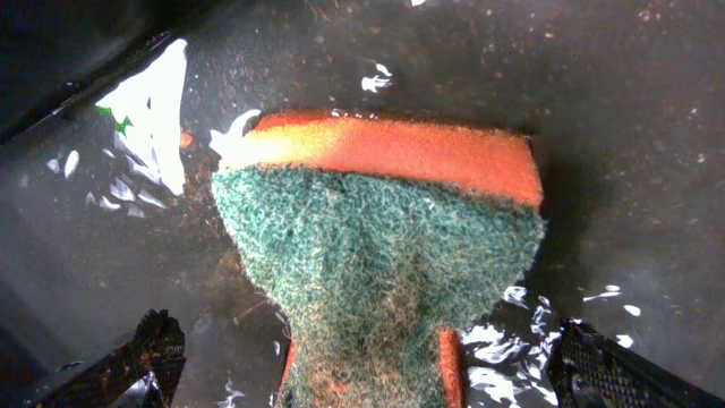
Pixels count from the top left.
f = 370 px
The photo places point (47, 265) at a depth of 0.12 m.
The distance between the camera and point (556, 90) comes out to 0.07 m.
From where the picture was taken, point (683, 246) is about 0.08 m away.
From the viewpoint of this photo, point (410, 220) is 0.07 m away.
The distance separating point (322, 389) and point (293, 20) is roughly 0.08 m.
